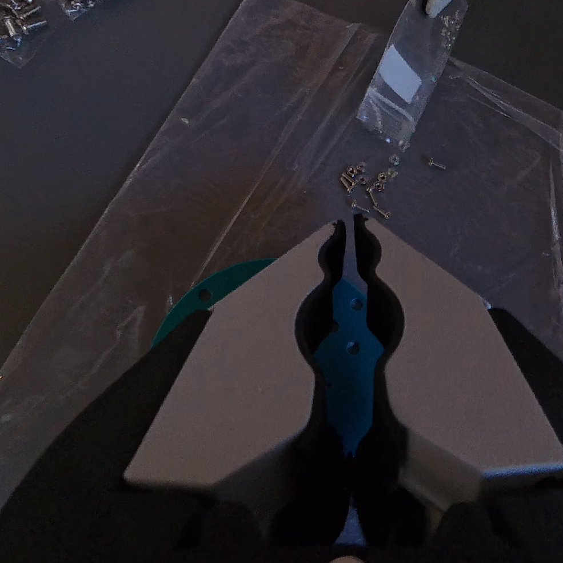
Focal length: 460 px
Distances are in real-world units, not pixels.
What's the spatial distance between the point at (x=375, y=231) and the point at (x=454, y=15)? 10.1 cm
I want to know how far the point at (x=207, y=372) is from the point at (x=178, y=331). 1.4 cm
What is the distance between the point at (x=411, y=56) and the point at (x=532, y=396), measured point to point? 13.2 cm
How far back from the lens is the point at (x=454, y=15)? 15.9 cm
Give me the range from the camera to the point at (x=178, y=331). 9.5 cm
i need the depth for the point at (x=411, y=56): 15.7 cm
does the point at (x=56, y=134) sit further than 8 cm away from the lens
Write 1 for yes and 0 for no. 1
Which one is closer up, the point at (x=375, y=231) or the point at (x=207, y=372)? The point at (x=207, y=372)
